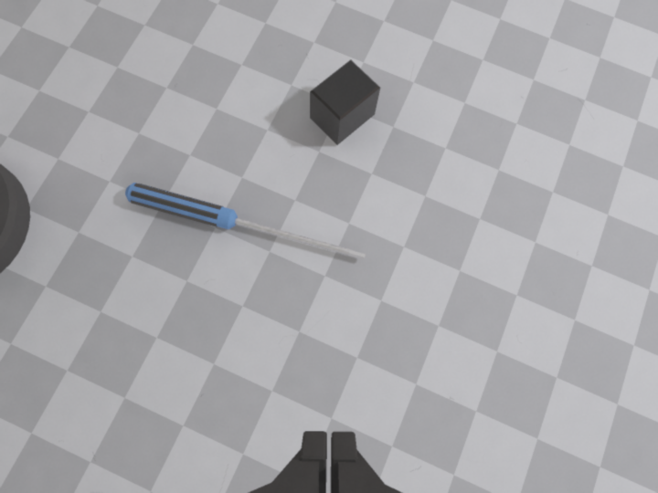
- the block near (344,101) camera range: 0.343 m
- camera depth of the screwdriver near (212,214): 0.342 m
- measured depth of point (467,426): 0.325 m
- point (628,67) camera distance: 0.398 m
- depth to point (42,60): 0.384 m
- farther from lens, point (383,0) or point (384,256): Point (383,0)
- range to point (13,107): 0.373 m
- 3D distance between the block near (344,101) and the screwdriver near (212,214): 0.104 m
